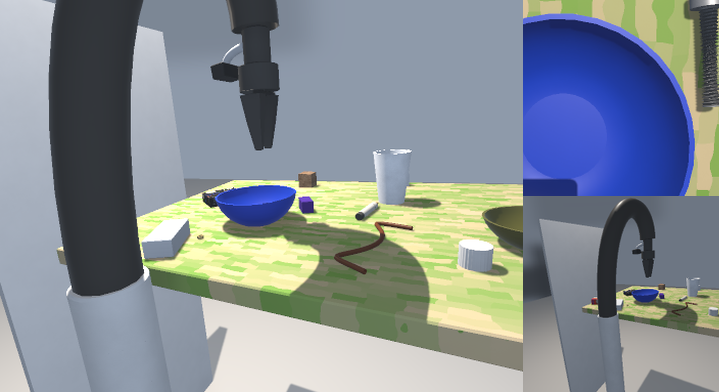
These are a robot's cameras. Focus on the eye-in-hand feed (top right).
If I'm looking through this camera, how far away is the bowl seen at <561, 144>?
Approx. 25.4 cm.
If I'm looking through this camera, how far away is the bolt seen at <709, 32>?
Approx. 24.9 cm.
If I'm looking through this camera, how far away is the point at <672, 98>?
Approx. 22.0 cm.
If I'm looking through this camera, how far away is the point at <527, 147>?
Approx. 25.1 cm.
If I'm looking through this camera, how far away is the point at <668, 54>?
Approx. 26.3 cm.
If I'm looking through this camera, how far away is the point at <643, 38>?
Approx. 26.0 cm.
